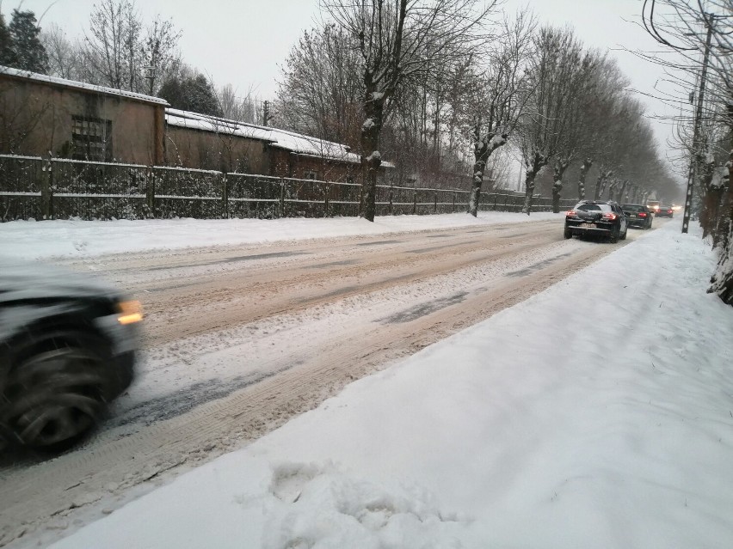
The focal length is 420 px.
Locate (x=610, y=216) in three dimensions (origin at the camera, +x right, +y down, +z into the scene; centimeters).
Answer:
(941, -222, 1634)

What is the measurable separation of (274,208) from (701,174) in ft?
89.8

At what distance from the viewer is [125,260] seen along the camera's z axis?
7480mm

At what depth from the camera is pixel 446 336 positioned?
15.3ft

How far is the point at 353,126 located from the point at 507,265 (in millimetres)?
15212

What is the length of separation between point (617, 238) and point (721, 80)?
11.9 meters

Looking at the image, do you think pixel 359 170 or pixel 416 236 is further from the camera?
pixel 359 170

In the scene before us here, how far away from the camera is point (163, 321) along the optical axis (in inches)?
179

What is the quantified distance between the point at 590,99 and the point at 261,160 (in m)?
30.7

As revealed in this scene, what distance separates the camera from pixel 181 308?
5.02 meters

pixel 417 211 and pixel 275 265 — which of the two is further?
pixel 417 211

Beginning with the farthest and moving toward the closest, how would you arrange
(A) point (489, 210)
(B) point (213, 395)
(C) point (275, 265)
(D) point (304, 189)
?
1. (A) point (489, 210)
2. (D) point (304, 189)
3. (C) point (275, 265)
4. (B) point (213, 395)

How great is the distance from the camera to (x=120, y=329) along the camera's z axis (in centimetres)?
269

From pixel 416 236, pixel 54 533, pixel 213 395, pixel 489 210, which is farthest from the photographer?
pixel 489 210

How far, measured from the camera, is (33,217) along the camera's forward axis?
11.0 metres

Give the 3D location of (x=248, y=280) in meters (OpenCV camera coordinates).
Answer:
(-1.85, 0.09, 6.63)

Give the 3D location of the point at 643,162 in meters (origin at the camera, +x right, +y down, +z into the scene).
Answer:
(42.69, -17.26, 65.38)

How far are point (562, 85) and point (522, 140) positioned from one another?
5109 millimetres

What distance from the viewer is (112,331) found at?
8.63ft

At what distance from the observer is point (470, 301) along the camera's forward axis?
632 cm

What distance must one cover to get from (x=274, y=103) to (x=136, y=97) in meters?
19.8

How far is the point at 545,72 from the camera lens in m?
33.9

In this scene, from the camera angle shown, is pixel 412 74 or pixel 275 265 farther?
pixel 412 74
